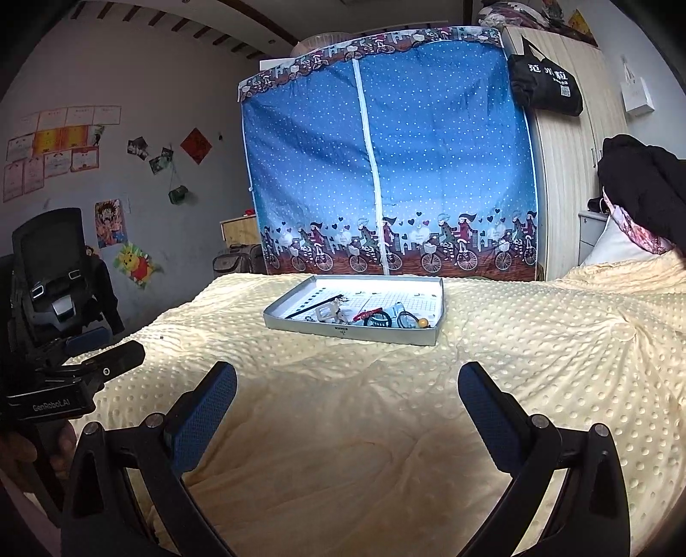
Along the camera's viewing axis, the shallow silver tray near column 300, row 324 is 49.3 cm out.
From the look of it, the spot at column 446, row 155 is 100.6 cm from the camera.
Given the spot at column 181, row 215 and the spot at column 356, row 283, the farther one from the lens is the spot at column 181, row 215.
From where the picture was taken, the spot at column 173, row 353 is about 42.6 cm away.
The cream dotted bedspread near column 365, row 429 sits 24.6 cm from the camera.
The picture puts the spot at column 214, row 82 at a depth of 223.2 cm.
